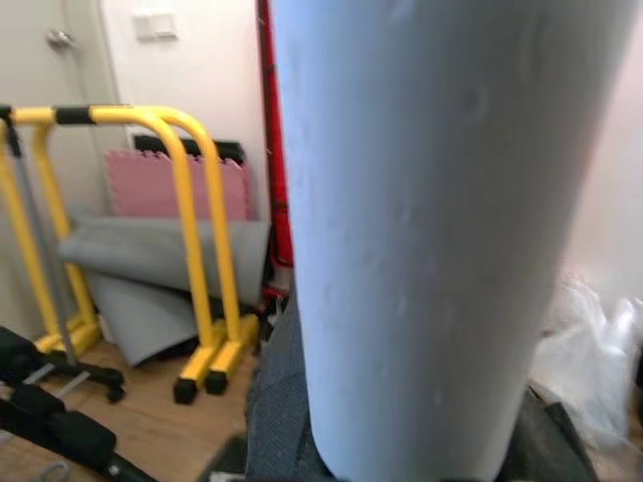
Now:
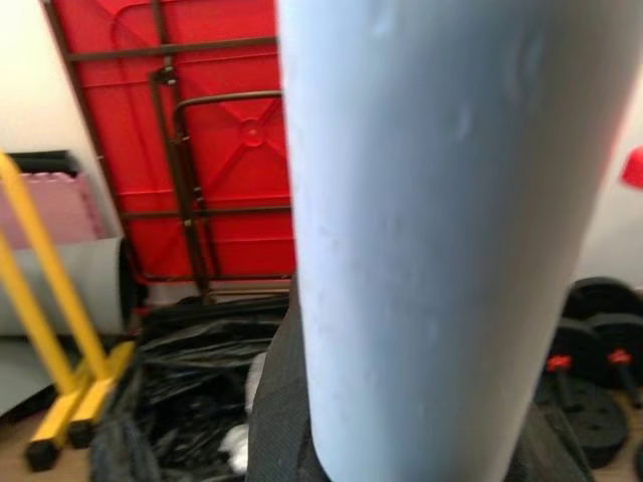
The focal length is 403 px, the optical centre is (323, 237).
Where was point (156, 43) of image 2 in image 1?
hidden
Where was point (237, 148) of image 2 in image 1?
hidden
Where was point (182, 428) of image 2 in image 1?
hidden
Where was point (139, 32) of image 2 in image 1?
hidden
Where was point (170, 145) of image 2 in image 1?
hidden
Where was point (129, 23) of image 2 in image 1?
hidden
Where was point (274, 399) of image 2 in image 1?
on the gripper
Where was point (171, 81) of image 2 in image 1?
hidden
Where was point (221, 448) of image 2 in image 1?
hidden
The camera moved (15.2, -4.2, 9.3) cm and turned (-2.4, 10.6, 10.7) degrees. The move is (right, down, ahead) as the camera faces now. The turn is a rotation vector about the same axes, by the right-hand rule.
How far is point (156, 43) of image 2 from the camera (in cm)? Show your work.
Same point in image 1: hidden, so can't triangulate
Depth by eye ~ 90.0 cm
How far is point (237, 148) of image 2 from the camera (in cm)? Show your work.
Same point in image 1: hidden, so can't triangulate
Depth by eye ~ 95.0 cm
